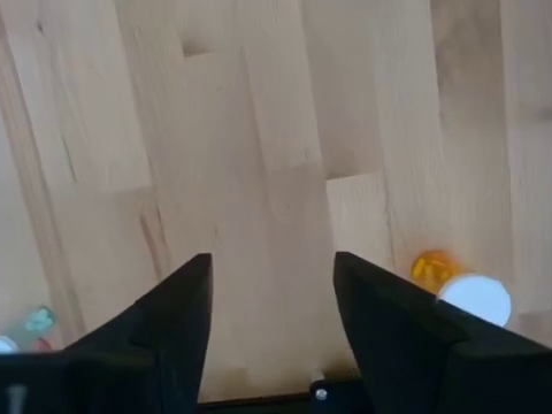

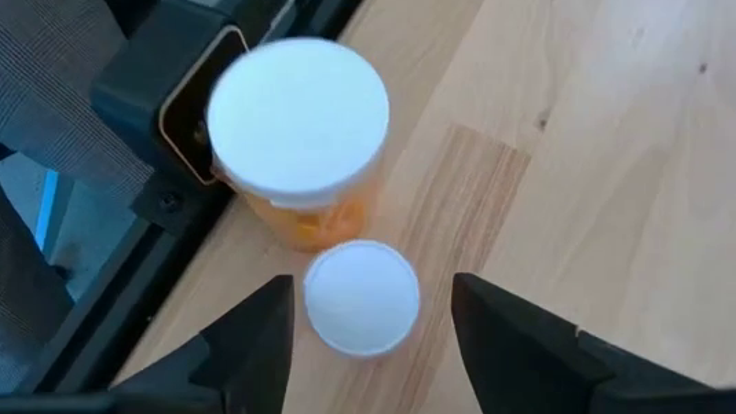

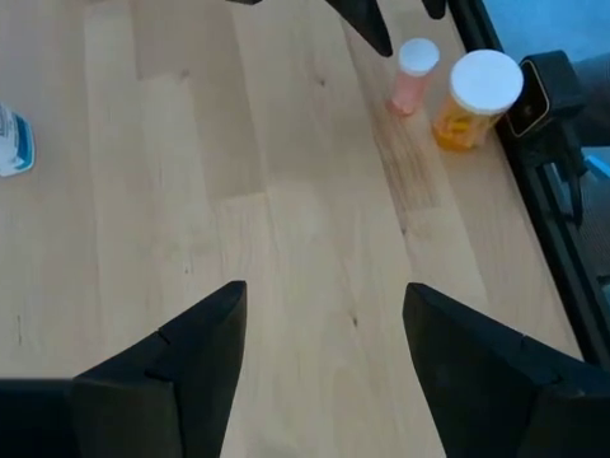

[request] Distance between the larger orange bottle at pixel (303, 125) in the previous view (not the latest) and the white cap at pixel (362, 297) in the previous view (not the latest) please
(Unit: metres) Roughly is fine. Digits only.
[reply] 0.04
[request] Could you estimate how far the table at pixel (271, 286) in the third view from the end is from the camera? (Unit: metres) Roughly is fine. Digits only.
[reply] 0.32
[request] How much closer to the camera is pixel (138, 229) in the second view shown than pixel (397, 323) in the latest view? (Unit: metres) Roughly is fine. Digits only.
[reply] 0.13
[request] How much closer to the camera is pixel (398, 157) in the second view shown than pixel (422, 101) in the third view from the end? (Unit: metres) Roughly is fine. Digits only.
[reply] 0.11
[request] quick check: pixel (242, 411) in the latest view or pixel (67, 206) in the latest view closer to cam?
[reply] pixel (242, 411) in the latest view
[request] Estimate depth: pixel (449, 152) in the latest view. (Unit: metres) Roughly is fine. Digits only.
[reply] 0.33
